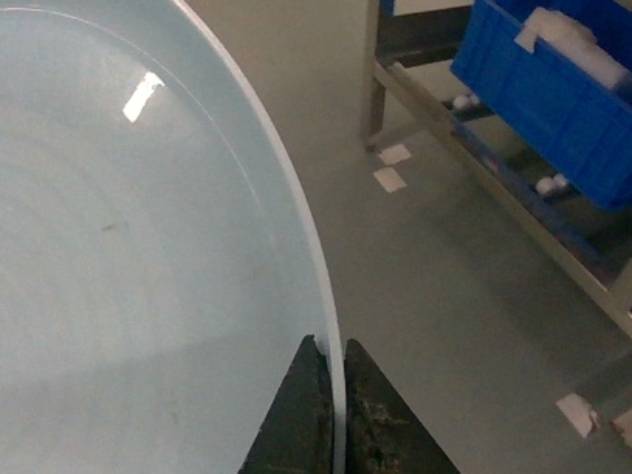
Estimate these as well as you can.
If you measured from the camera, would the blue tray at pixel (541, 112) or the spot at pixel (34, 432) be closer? spot at pixel (34, 432)
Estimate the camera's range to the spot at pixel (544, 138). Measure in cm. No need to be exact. 109
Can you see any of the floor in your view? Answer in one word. Yes
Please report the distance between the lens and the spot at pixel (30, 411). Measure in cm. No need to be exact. 12
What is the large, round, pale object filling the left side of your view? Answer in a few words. A white plate or dish
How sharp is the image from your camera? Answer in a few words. Somewhat soft and grainy
